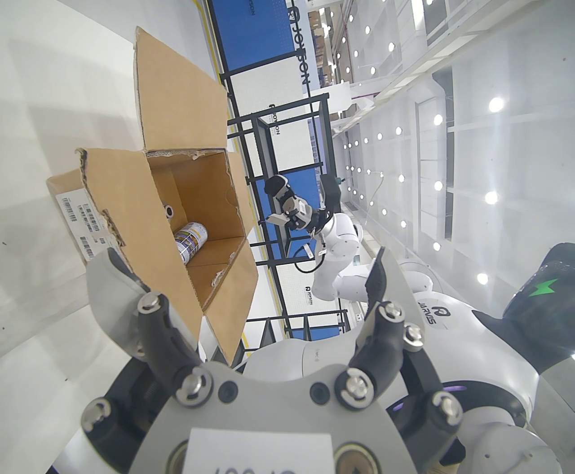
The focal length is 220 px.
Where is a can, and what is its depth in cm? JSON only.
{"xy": [191, 238], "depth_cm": 47.9}
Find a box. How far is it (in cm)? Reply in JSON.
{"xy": [179, 111], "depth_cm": 28.4}
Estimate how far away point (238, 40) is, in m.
2.700
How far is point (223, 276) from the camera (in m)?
0.412
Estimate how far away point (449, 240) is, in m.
4.367
